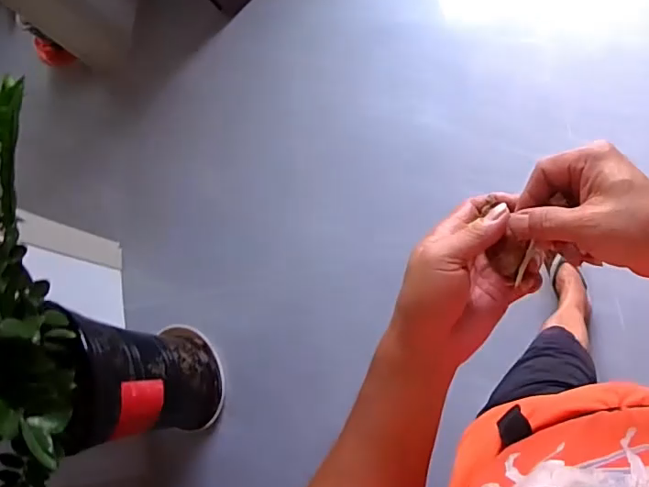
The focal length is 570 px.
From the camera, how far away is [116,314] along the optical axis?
1880 mm

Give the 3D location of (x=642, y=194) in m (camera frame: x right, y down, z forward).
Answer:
(0.205, -0.028, 0.323)

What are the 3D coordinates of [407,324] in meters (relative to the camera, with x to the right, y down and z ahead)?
(0.058, 0.058, 0.406)

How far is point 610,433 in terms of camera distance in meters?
0.378

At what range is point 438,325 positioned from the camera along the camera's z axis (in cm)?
40.2

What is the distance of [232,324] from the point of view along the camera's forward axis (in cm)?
170.5

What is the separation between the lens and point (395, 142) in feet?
5.285

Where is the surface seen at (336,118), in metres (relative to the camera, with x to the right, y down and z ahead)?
(0.033, -0.379, 1.714)

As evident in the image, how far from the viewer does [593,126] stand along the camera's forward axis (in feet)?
4.635

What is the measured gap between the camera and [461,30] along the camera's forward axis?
1735 millimetres

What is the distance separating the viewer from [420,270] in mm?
398

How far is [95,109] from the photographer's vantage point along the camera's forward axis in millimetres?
2060

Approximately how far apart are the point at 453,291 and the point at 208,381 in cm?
137.6

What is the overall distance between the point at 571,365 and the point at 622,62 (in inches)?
41.34
